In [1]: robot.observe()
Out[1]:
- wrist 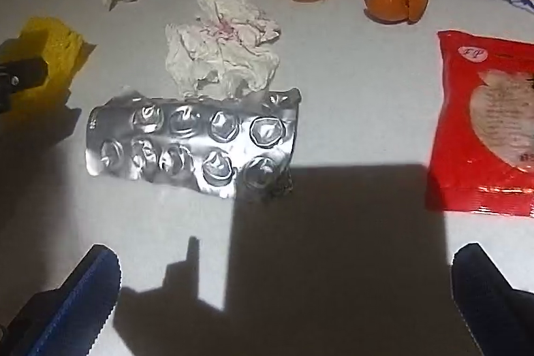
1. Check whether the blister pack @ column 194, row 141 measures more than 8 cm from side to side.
No.
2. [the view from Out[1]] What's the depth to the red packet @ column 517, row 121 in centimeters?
18.8 cm.
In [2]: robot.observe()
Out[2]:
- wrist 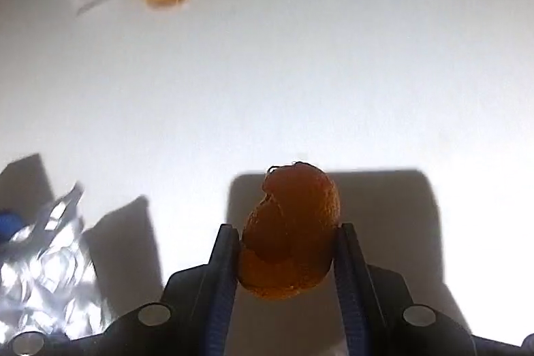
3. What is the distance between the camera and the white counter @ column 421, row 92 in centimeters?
21.8 cm.
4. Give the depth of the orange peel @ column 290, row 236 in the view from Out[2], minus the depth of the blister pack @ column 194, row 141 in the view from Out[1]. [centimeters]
-9.6 cm.
